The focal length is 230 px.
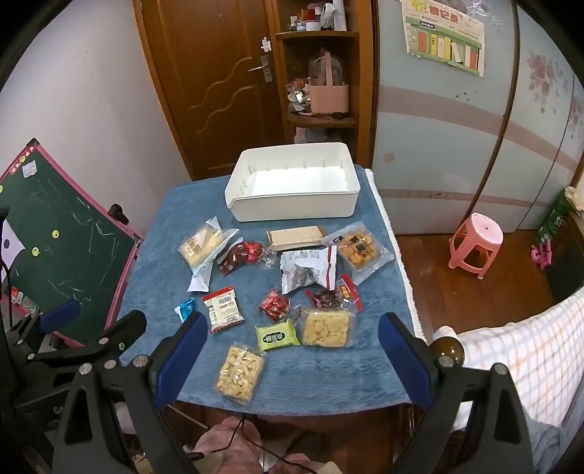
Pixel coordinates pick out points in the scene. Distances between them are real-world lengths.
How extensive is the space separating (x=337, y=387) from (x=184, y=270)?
41.1 cm

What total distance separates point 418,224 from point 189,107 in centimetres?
175.0

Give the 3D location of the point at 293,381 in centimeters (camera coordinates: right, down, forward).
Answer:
(0.1, 21.6, 32.4)

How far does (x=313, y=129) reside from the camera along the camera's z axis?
3.906ft

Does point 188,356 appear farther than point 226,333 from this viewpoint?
No

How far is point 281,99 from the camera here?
121.8cm

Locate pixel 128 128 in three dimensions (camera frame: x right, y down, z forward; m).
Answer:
(-0.972, -0.732, 0.906)

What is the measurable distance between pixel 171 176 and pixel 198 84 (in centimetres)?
71.5

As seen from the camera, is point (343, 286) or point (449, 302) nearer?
point (343, 286)

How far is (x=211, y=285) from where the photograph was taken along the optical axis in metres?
0.454

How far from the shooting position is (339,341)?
1.102ft

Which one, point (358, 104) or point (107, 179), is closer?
point (358, 104)

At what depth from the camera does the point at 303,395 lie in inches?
12.12

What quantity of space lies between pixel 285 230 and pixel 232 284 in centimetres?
16.7

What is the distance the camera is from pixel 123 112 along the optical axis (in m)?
0.831

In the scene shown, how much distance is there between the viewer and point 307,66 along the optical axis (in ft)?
3.323

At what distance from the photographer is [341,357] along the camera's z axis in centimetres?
34.0
